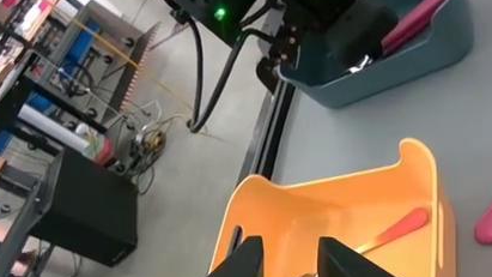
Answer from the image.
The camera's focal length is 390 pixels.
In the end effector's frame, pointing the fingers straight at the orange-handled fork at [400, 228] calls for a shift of 12 cm right and 10 cm down.
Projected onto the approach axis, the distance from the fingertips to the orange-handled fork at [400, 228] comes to 21 cm.
